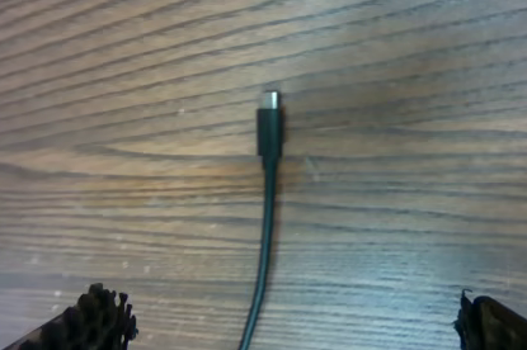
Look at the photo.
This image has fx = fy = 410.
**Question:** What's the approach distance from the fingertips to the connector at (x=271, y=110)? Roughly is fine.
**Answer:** Roughly 9cm.

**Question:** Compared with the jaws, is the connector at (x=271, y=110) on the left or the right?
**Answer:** Left!

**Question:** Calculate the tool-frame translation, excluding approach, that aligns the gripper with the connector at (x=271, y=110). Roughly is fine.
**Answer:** Left by 1cm and up by 2cm.

